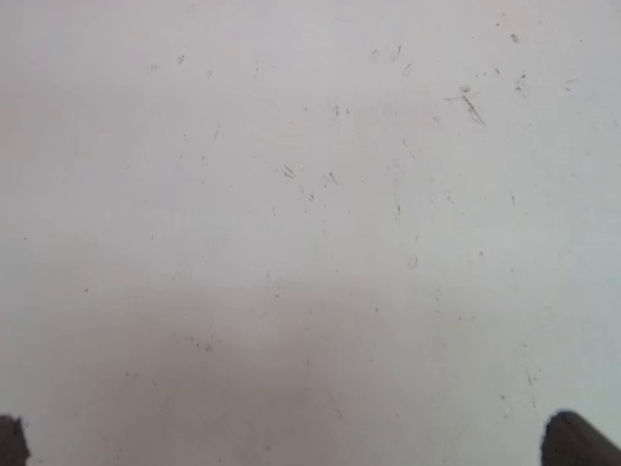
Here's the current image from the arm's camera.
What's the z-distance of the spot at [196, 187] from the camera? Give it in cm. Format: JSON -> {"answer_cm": 21.4}
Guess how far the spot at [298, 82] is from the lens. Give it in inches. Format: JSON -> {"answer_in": 9.5}
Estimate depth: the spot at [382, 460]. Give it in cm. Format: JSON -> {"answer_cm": 16.7}
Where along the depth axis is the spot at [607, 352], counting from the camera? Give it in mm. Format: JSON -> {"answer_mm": 183}
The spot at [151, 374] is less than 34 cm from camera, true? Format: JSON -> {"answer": true}
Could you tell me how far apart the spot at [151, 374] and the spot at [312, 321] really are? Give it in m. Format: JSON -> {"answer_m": 0.055}
